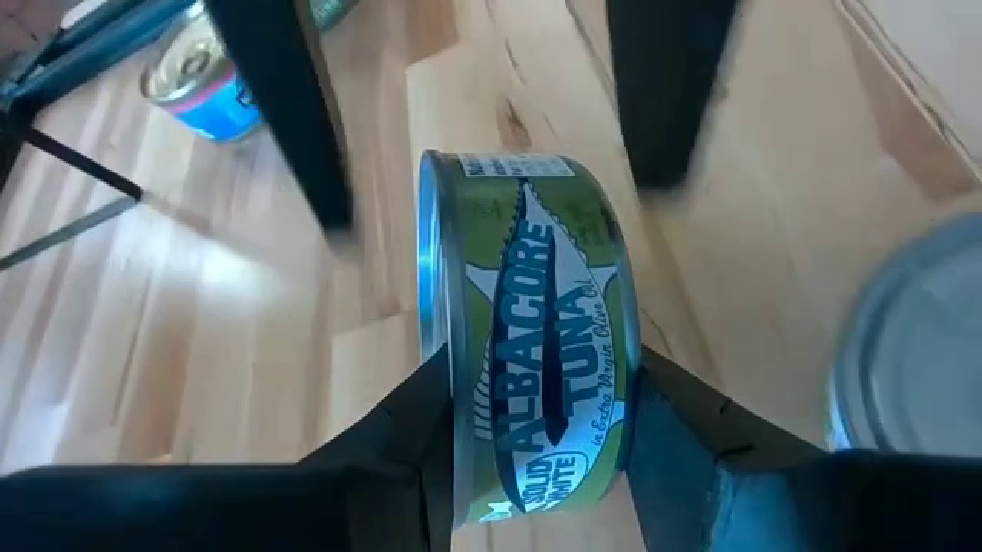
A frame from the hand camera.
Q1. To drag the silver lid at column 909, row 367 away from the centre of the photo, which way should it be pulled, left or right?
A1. right

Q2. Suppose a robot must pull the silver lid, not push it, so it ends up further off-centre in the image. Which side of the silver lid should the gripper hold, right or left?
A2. right

